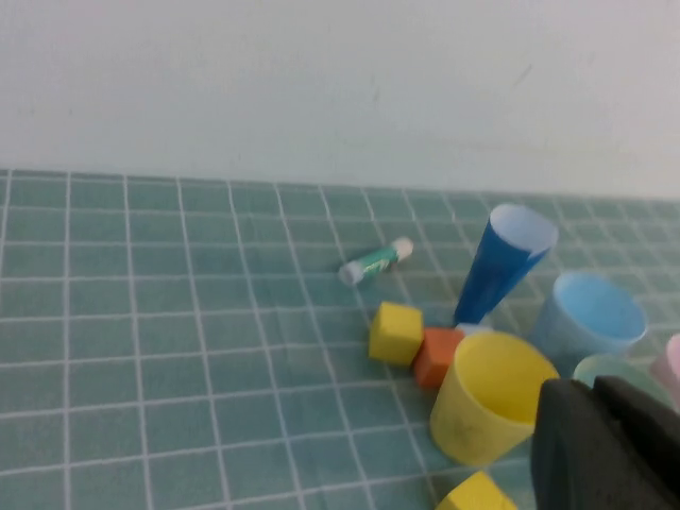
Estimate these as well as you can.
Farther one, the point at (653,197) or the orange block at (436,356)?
the point at (653,197)
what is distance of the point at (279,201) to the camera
67.6 cm
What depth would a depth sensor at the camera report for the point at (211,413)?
46.9 cm
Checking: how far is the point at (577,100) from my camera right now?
70.9 cm
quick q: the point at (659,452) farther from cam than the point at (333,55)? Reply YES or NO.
NO
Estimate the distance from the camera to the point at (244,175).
67.1 cm
